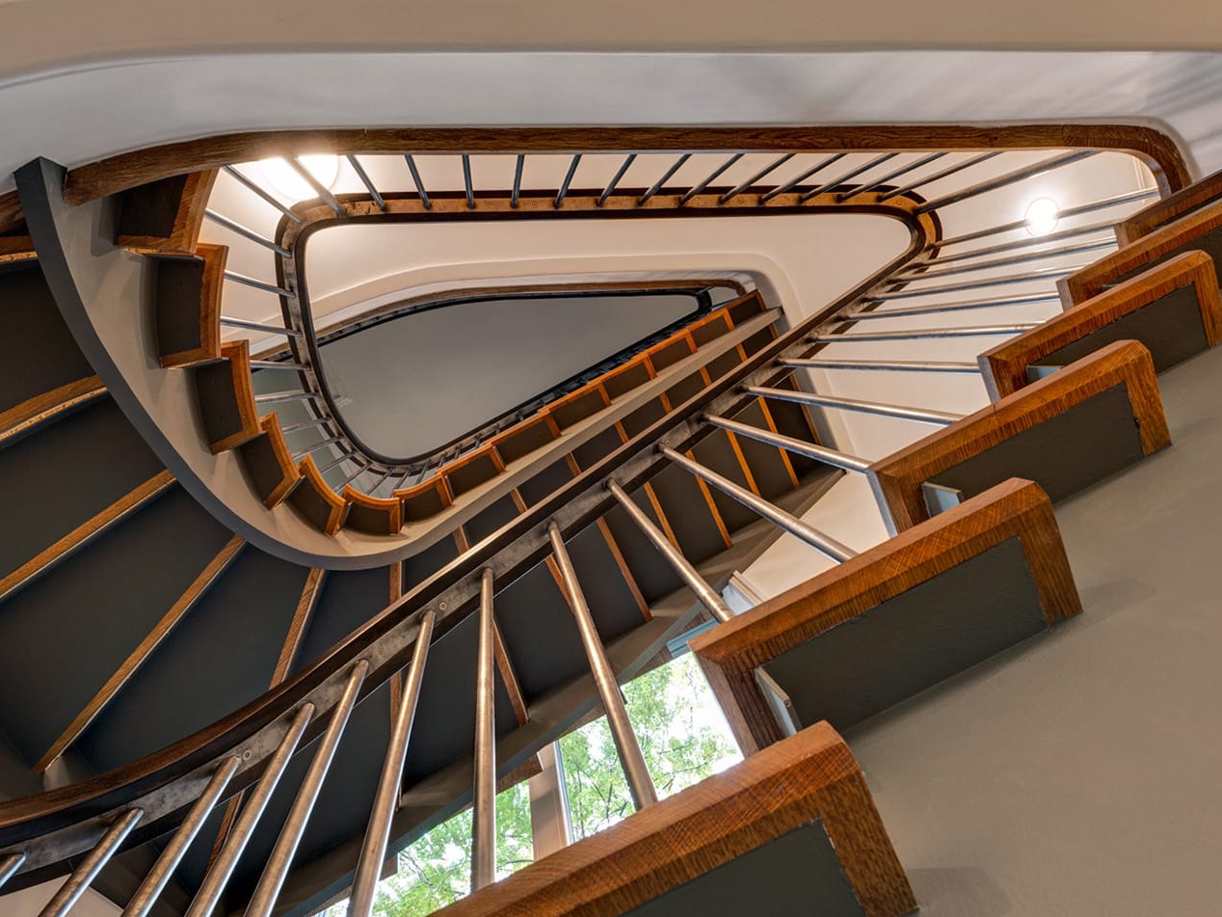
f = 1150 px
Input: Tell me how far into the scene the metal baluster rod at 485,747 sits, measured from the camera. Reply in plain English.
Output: Around 213 centimeters.
